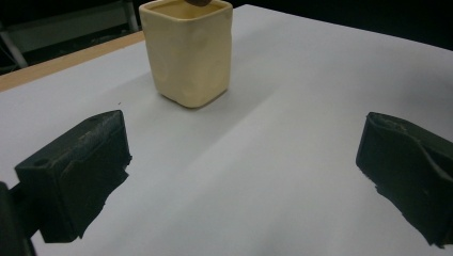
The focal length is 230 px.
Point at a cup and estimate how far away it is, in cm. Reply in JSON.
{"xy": [188, 52], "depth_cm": 23.7}
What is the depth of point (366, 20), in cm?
58.0
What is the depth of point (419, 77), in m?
0.369
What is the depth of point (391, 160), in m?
0.071
